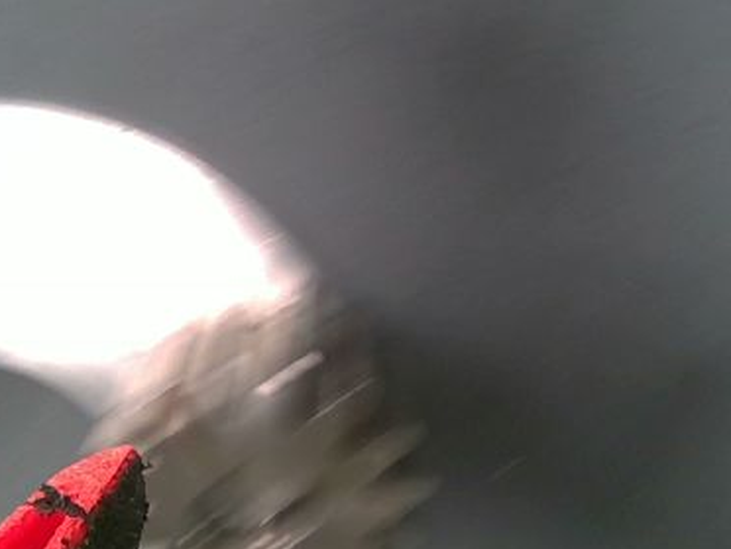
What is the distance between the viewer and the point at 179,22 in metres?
0.129

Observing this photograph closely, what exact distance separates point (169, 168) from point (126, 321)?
0.098ft

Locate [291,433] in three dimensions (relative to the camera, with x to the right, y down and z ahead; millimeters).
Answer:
(-14, 30, 145)

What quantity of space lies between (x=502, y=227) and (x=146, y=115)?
0.068 metres

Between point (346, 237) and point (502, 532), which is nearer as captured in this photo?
point (346, 237)

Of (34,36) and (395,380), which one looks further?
(395,380)

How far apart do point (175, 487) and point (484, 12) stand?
10.2cm

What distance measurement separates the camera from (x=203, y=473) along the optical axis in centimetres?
14.2

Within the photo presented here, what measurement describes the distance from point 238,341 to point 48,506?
2.46 inches

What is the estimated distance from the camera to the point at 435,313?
0.486 ft

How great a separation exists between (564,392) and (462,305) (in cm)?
3.0

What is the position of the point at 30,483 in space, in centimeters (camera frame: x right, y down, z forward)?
(-6.9, 4.3, 15.9)

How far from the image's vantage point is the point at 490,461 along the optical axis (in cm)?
16.0

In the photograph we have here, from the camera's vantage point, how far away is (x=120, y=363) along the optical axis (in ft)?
0.470

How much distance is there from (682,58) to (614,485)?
91mm

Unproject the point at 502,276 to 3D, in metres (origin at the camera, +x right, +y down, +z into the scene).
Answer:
(0.027, 0.000, 0.147)

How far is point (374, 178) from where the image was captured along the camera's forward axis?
13.9 centimetres

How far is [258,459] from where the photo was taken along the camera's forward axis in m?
0.143

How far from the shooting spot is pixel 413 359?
0.493ft

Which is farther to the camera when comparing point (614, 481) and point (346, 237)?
point (614, 481)

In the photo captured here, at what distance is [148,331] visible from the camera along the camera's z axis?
0.463 feet
